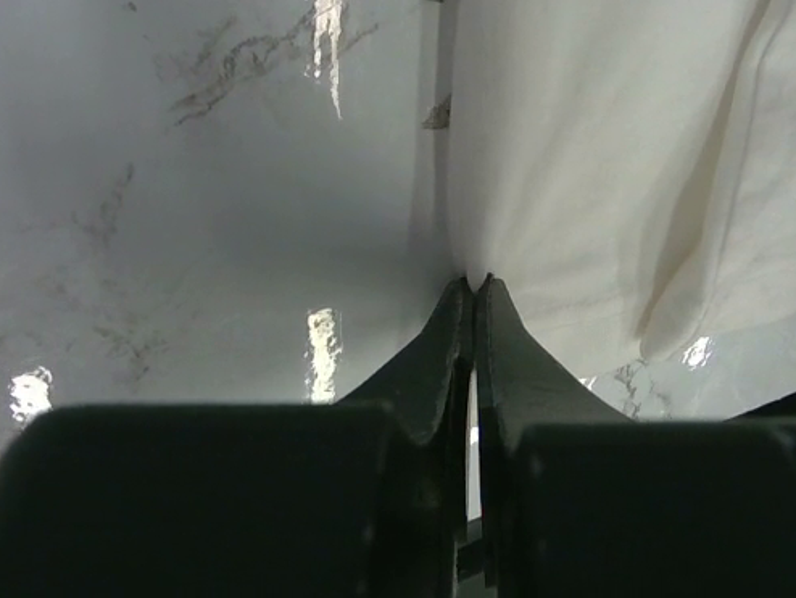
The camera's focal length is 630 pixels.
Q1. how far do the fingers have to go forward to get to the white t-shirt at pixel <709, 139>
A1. 44 mm

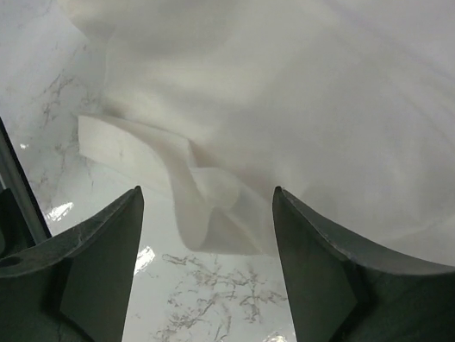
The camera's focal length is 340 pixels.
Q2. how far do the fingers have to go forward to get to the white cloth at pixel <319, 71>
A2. 72 mm

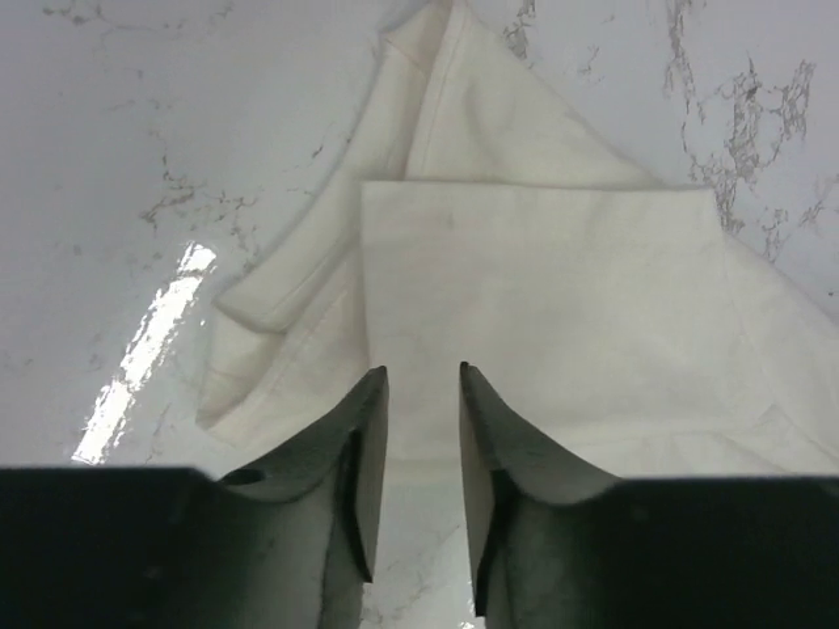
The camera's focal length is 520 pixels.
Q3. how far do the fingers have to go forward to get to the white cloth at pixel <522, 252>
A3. 112 mm

